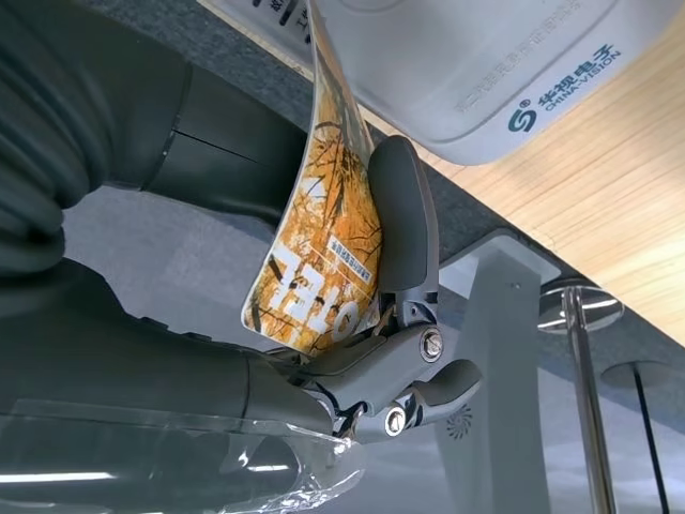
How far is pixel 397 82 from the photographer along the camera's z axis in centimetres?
14.2

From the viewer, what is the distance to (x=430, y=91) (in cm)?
14.2

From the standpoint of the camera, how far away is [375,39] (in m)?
0.134

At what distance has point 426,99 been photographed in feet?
0.474

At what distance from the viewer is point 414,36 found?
0.431 ft

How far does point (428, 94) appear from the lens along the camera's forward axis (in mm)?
143

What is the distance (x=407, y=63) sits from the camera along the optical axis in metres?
0.137
